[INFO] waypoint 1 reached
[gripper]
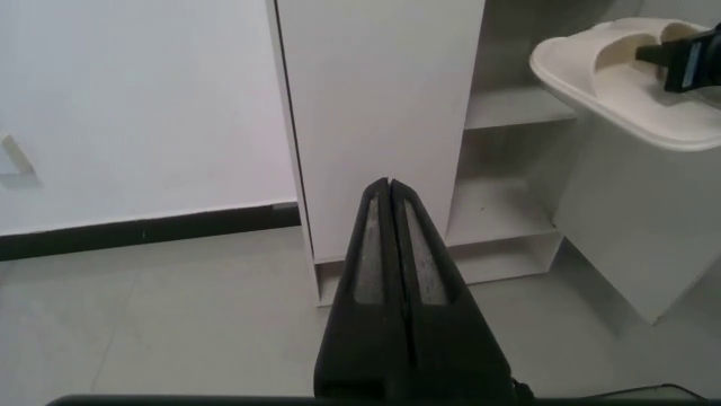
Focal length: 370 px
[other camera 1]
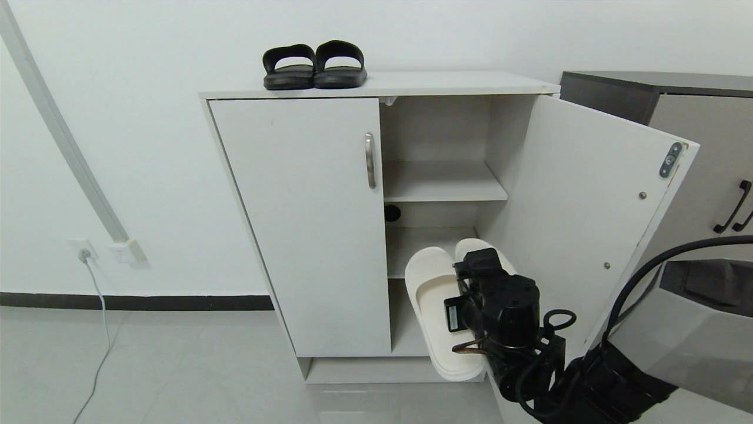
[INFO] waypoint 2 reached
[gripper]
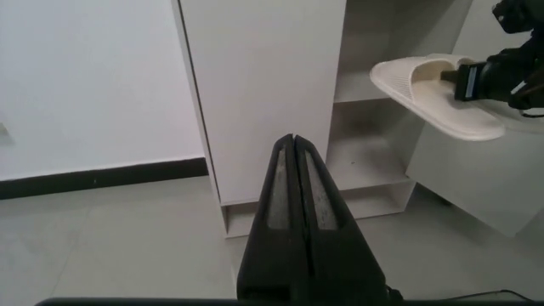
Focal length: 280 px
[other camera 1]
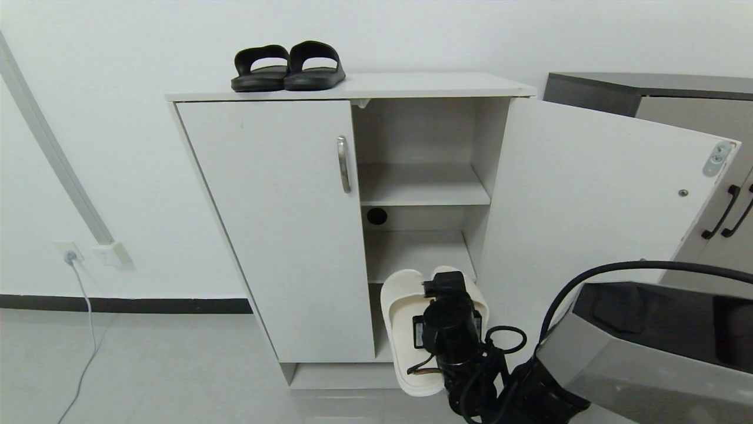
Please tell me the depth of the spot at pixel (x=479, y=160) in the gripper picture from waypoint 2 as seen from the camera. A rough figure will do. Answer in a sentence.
That's 0.58 meters.
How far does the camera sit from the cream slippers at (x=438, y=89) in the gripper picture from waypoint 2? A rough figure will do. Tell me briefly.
0.41 meters from the camera.
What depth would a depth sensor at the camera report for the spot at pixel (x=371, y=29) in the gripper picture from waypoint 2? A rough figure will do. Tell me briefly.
Looks like 0.77 meters.
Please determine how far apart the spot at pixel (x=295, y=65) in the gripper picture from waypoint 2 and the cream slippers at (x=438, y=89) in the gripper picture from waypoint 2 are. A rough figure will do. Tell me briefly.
Somewhere around 0.23 meters.
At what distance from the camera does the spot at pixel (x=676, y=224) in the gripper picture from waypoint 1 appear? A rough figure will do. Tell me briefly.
Somewhere near 0.55 meters.
